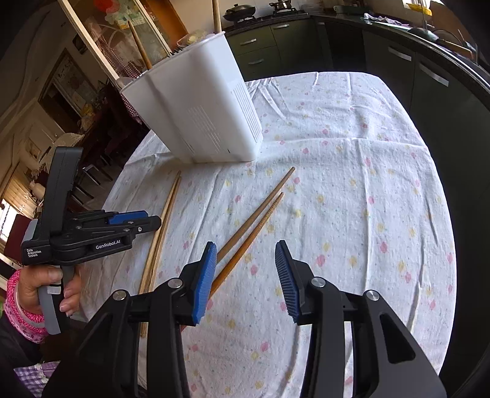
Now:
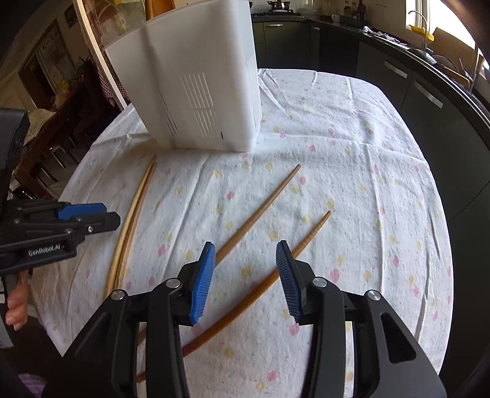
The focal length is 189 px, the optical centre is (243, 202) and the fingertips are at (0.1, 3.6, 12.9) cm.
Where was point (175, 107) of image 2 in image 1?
[188, 133]
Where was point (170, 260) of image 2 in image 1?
[192, 252]
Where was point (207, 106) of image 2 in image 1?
[211, 130]
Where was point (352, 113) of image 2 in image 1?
[348, 109]
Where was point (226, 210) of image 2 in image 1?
[234, 210]
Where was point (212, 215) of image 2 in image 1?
[223, 216]
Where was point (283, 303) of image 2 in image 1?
[276, 283]
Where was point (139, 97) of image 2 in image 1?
[158, 127]
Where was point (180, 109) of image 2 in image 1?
[192, 133]
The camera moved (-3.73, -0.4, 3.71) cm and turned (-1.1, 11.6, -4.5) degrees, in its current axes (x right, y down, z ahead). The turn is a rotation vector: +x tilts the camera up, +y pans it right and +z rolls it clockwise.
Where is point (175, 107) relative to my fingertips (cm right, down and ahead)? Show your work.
In image 1: (188, 133)
Lens distortion: too large to triangulate
Depth ~ 16.3 cm
Right of the camera ~ -6.7 cm
Down from the camera ~ -9.4 cm
From the fingertips = (right, down, depth) - fingertips = (-6.7, -9.4, 16.3) - (0.1, 3.6, 12.9) = (-6.8, -13.0, 3.4) cm
Between the fingers? no
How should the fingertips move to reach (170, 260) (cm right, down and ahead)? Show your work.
In image 1: (192, 252)
Lens distortion: too large to triangulate
Depth ~ 14.8 cm
Right of the camera ~ -6.2 cm
Down from the camera ~ 4.9 cm
From the fingertips = (right, down, depth) - fingertips = (-6.2, 4.9, 14.8) - (0.1, 3.6, 12.9) = (-6.3, 1.3, 1.9) cm
Between the fingers? no
